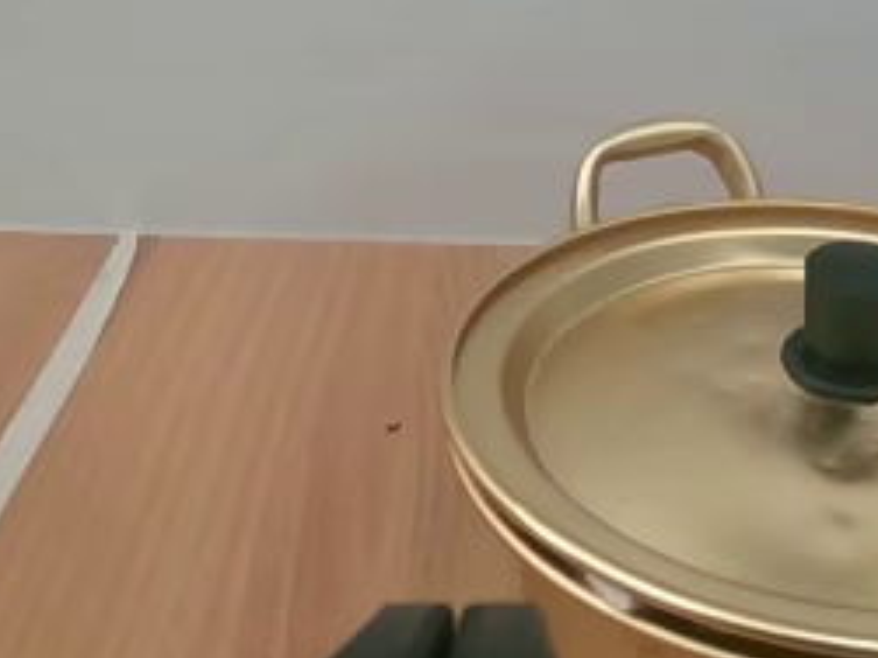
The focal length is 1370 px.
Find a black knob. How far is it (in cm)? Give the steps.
Pixel: (841, 355)
Opposite edges: (850, 243), (850, 400)
Apparent size = 400 - 243 = 157 px
Physical size ≈ 3.2 cm
Depth = focal length × physical size / apparent size = 1370 × 3.2 / 157 = 27.9 cm
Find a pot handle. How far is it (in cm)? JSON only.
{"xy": [676, 134], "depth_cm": 36.2}
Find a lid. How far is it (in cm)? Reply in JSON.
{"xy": [708, 400], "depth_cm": 27.9}
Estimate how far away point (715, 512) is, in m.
0.25
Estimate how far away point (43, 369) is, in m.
0.41
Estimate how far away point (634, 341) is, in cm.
30.6
